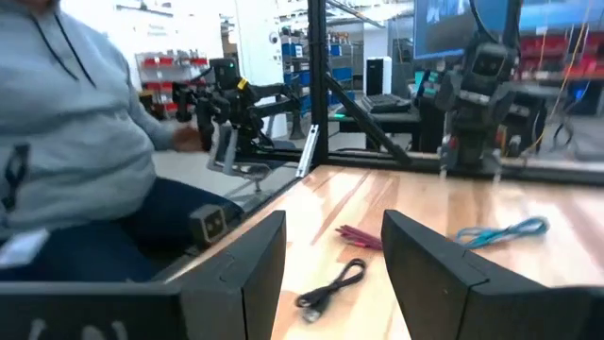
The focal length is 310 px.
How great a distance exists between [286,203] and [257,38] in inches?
162.39

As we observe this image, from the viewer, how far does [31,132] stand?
476mm

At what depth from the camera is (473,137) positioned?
0.667m

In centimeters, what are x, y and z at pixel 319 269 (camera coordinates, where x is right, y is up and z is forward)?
(1.6, -12.5, 39.6)

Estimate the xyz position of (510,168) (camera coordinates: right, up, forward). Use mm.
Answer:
(461, 11, 688)

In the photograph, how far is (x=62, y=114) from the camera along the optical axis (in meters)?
0.494

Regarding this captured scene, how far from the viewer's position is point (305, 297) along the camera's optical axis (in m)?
0.323

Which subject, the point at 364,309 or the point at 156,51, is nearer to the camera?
the point at 364,309

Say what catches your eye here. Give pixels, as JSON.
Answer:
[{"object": "black cable", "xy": [333, 286]}]

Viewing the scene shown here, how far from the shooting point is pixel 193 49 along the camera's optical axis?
4.688m

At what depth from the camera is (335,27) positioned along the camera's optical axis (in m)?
5.061

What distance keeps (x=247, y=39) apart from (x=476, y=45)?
160.47 inches

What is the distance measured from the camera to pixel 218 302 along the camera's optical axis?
46 millimetres

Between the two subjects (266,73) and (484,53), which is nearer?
(484,53)

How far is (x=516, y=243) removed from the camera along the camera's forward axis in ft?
1.420

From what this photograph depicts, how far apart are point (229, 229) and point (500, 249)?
40.2 centimetres

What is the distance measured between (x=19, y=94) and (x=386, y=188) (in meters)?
0.648

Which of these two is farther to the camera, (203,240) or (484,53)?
(484,53)
